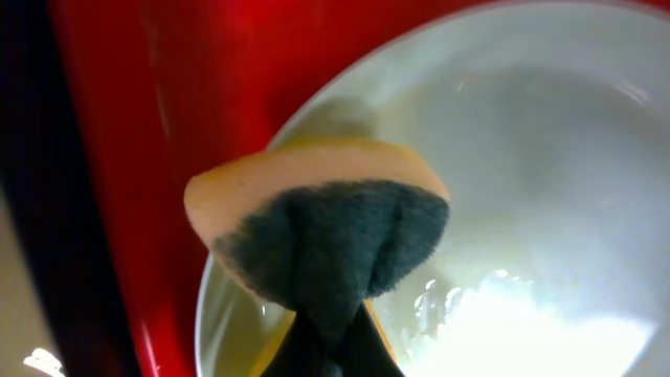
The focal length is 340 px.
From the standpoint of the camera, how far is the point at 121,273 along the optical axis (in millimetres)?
103

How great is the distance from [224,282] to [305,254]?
37mm

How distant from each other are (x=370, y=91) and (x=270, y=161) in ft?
0.113

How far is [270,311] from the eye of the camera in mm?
108

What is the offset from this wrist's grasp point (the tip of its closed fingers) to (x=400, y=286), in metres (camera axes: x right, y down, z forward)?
(0.022, -0.002, 0.017)

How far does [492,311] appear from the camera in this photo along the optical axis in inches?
4.71

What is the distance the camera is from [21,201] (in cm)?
9.5

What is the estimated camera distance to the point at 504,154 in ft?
0.350

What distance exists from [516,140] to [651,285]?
0.264ft

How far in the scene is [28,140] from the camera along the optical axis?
9.2 cm

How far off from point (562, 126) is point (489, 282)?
0.183ft

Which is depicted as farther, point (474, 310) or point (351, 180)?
point (474, 310)

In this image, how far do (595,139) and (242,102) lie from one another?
4.34 inches

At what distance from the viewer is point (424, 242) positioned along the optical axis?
89 millimetres

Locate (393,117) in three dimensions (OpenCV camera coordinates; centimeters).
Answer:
(1.6, -2.1, 9.9)

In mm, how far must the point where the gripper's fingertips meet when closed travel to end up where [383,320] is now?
28

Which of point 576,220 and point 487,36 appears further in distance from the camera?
point 576,220

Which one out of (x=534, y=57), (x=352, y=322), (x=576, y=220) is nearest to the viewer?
(x=352, y=322)

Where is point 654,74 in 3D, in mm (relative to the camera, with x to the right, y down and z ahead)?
(93, -33, 98)

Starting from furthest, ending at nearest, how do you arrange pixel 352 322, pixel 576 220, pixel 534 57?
pixel 576 220 > pixel 534 57 > pixel 352 322

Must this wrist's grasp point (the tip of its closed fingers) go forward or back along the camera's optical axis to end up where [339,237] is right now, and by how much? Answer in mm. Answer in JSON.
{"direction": "back", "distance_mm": 17}

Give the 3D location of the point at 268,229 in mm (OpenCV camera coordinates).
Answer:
(-16, 9, 78)

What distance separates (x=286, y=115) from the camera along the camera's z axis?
0.332 ft

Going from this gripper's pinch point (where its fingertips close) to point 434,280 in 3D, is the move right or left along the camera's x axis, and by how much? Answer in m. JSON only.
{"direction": "right", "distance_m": 0.034}

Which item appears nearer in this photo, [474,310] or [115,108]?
[115,108]

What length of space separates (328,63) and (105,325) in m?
0.107

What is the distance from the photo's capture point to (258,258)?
80mm
